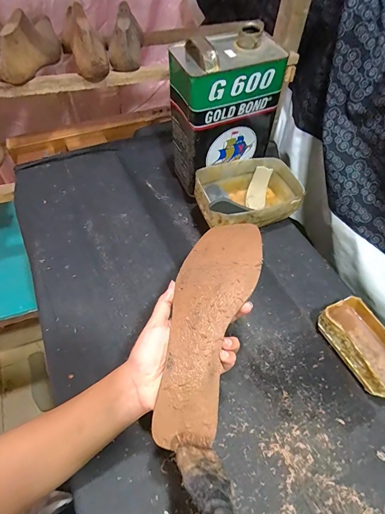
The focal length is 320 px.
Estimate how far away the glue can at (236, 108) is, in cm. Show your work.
Edges: (192, 40), (192, 197)
True span ~ 27.6 cm
Span in pixels = 197 - 40 = 157 px
Depth = focal length * true span / span in pixels = 320 * 27.6 / 157 = 56.3 cm
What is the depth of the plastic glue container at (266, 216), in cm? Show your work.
Edges: (195, 200), (304, 188)
True span ~ 20.1 cm
Span in pixels = sqrt((304 - 195)**2 + (200 - 188)**2) = 110 px
Depth = focal length * true span / span in pixels = 320 * 20.1 / 110 = 58.5 cm
